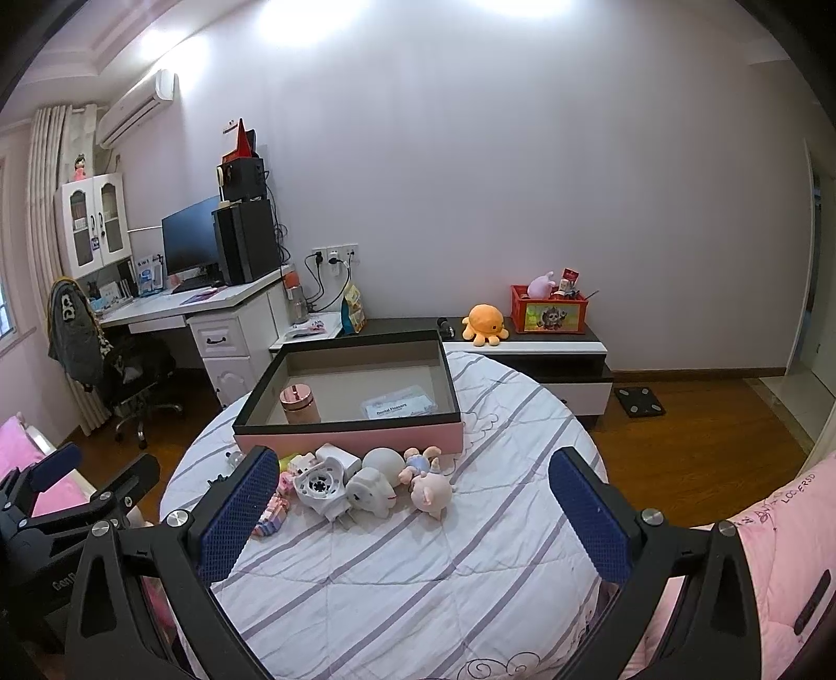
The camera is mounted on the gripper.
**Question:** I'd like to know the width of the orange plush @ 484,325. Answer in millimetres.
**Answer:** 170 mm

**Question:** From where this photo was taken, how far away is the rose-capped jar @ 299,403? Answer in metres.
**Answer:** 0.396 m

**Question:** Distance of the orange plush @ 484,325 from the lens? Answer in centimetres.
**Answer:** 128.8 cm

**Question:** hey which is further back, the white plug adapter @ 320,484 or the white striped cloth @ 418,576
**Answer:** the white plug adapter

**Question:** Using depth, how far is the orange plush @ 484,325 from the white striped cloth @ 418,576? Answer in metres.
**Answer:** 1.139 m

